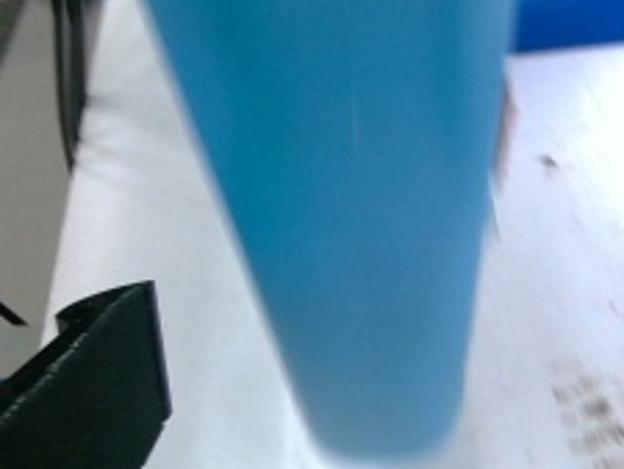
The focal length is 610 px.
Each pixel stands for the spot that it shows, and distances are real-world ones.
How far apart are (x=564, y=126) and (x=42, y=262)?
1069mm

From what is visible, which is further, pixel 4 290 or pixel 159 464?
pixel 4 290

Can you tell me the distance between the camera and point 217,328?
28.1cm

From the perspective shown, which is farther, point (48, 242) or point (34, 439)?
point (48, 242)

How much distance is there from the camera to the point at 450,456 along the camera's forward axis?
0.232m

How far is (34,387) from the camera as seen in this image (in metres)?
0.069

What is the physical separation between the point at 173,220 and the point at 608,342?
22.0 cm

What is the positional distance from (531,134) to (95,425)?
0.977 feet

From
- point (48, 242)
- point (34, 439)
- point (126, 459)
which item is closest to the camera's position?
point (34, 439)

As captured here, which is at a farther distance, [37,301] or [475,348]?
[37,301]

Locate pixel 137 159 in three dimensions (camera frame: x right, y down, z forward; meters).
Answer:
(-0.096, -0.041, 0.352)

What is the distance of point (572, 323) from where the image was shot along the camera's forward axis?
0.257 meters

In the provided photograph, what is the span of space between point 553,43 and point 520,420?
23.5cm

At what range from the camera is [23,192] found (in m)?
1.294

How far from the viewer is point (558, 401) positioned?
0.781 ft

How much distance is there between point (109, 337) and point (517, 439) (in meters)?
0.195

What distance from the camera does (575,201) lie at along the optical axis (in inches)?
11.62

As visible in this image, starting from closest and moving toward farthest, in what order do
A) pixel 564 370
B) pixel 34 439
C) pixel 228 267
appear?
pixel 34 439 → pixel 564 370 → pixel 228 267

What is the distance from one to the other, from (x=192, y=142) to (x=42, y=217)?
100.0 centimetres

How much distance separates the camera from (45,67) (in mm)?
1528

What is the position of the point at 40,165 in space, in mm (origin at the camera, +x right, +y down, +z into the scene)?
(-561, -143, 1335)

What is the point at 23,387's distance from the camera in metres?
0.069

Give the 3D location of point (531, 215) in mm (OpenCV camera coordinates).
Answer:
(110, -10, 294)
